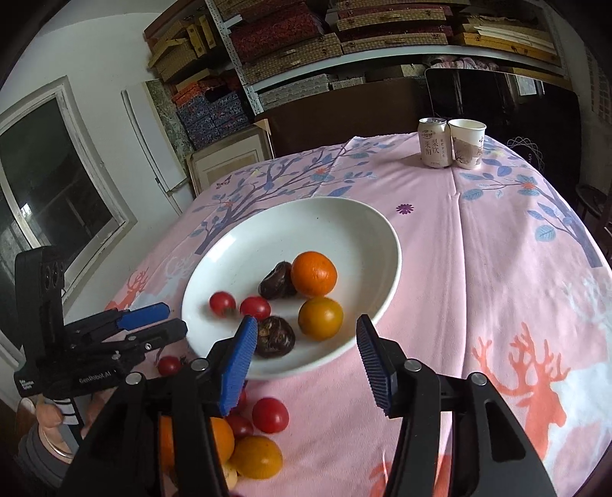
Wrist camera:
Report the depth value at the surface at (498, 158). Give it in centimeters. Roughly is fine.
32 centimeters
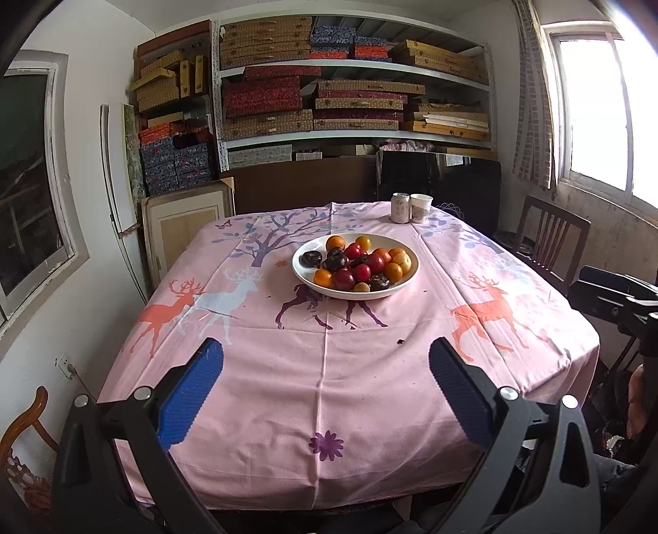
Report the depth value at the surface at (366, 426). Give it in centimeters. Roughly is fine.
22 centimeters
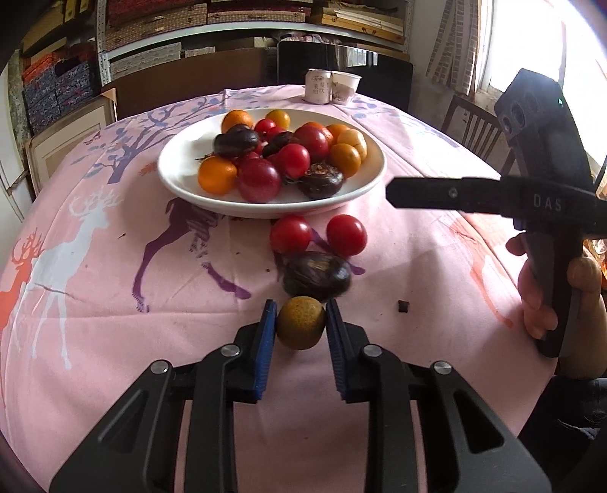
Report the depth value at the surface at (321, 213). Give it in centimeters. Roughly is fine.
21 centimeters
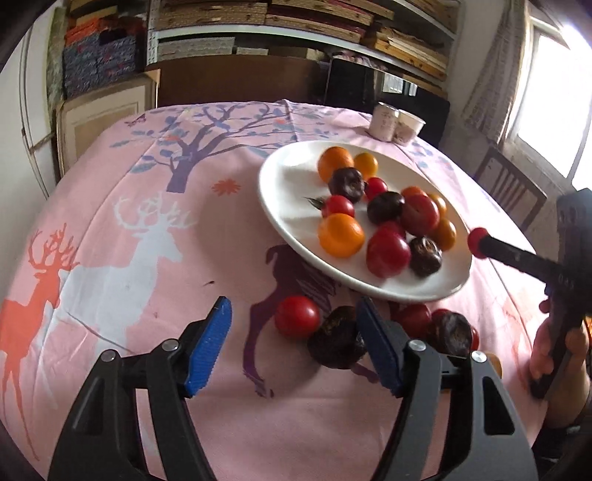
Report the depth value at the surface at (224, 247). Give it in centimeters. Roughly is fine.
19 centimeters
